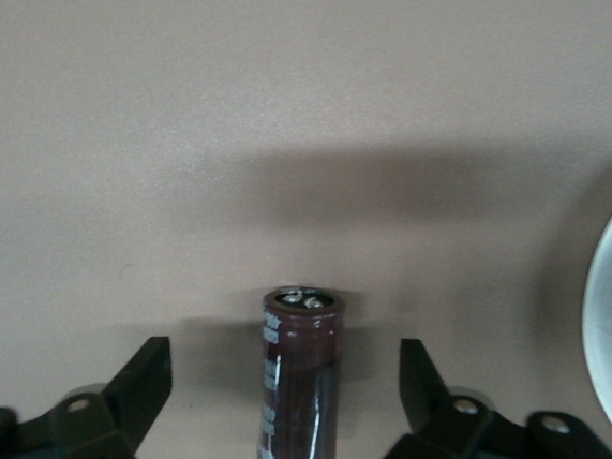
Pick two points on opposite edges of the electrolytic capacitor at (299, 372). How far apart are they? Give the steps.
True size ≈ 2.7 cm
Endpoints: (263, 371), (337, 374)
Size in pixels = sqrt((337 - 263)^2 + (374 - 371)^2) = 74 px
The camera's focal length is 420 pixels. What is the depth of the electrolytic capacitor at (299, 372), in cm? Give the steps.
Distance from the camera = focal length * true size / size in pixels = 420 * 2.7 / 74 = 15.3 cm
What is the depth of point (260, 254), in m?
0.165
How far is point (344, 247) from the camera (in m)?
0.162
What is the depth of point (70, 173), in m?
0.167
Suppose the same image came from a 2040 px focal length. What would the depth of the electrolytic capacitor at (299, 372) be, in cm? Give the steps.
Distance from the camera = focal length * true size / size in pixels = 2040 * 2.7 / 74 = 74.4 cm
